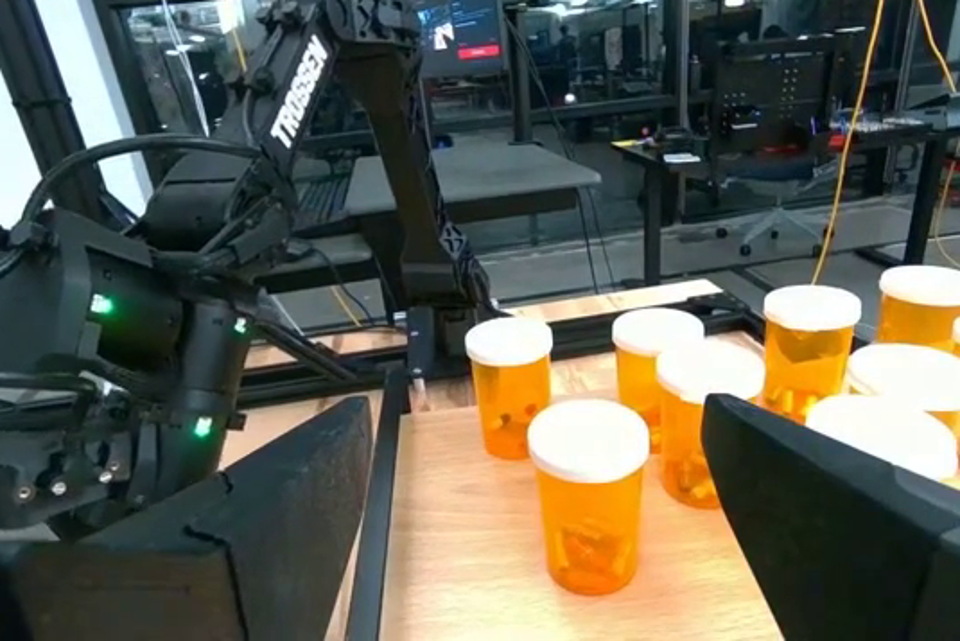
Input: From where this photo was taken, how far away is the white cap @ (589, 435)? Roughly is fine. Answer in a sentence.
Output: The z-distance from the camera to the white cap @ (589, 435) is 22 cm.
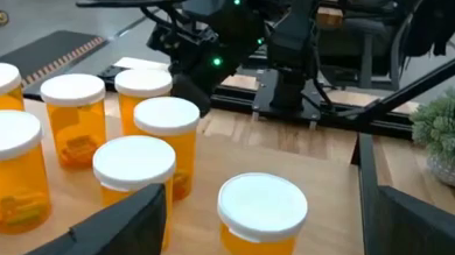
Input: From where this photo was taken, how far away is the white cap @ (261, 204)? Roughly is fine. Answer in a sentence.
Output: The z-distance from the camera to the white cap @ (261, 204) is 19 cm.
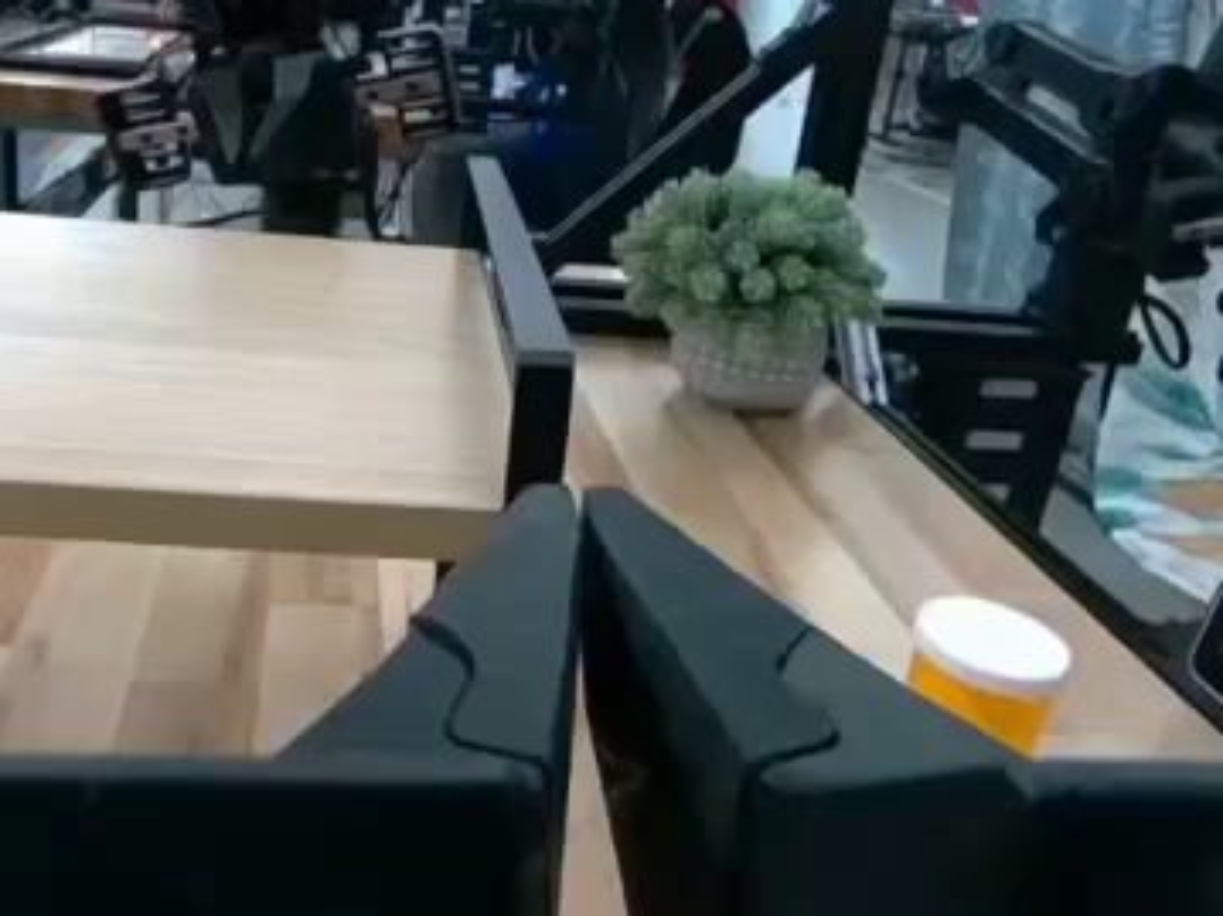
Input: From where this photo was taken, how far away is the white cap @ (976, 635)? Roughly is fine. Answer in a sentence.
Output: The z-distance from the camera to the white cap @ (976, 635) is 37 cm.
